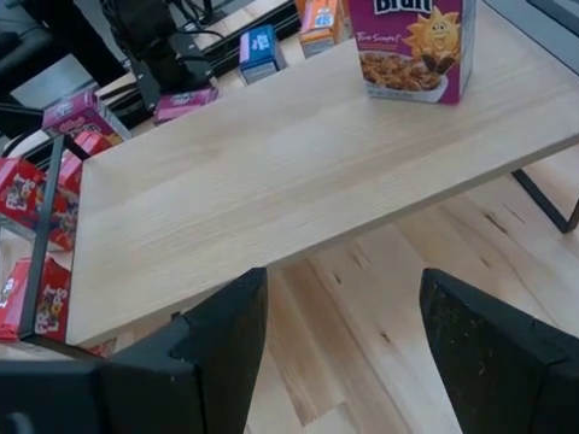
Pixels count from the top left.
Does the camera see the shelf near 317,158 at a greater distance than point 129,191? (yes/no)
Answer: no
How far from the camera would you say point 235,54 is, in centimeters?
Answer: about 67.6 centimeters
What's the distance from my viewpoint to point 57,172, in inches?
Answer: about 13.7 inches
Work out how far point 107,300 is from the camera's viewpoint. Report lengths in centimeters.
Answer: about 29.0 centimeters
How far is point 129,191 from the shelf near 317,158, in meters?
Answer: about 0.171 meters
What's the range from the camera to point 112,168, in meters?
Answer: about 0.377 meters
